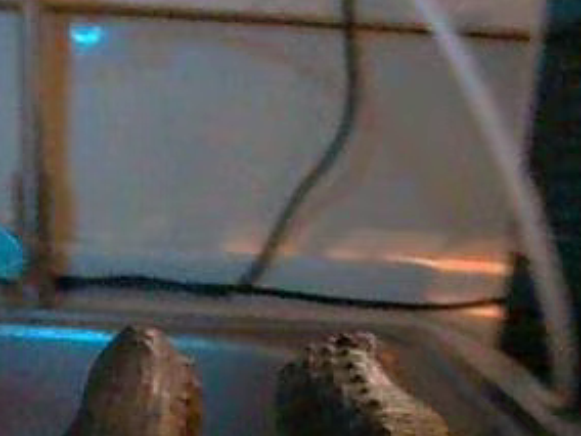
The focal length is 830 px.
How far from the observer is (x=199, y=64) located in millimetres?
563

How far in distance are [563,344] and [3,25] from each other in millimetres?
391

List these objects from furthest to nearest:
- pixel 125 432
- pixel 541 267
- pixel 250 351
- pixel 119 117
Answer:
pixel 119 117 → pixel 250 351 → pixel 541 267 → pixel 125 432

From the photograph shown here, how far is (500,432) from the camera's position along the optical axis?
0.376m

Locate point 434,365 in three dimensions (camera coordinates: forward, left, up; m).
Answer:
(0.465, -0.080, -0.083)

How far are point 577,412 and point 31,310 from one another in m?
0.329

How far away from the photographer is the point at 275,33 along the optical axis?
0.561 metres

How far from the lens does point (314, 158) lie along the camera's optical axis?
1.927 feet

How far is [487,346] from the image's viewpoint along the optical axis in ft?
1.609

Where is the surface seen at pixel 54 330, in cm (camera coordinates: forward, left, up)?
(49.5, 14.8, -7.0)

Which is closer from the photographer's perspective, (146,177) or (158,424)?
(158,424)

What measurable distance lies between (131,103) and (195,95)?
0.044 metres

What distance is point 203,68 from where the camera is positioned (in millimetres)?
564

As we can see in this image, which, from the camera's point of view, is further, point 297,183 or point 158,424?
point 297,183

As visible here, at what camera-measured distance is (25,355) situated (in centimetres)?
49.3

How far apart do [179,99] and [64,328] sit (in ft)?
0.584

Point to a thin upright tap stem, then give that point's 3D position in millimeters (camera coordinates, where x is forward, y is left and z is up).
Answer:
(35, 52), at (519, 163, 105)

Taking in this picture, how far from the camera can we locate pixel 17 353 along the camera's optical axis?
49.3 centimetres
